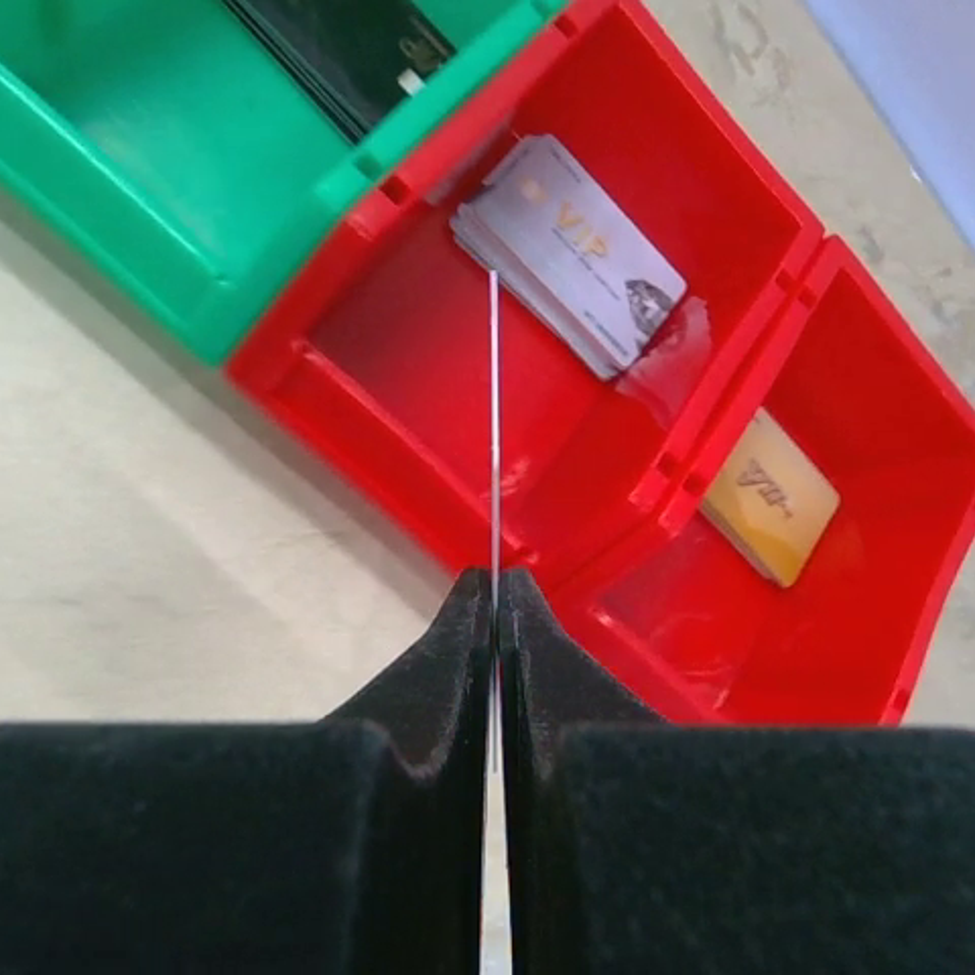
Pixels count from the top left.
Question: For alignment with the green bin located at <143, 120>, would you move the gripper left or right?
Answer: Pretty sure it's left.

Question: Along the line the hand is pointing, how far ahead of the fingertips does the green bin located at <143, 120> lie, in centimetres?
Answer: Roughly 18.5cm.

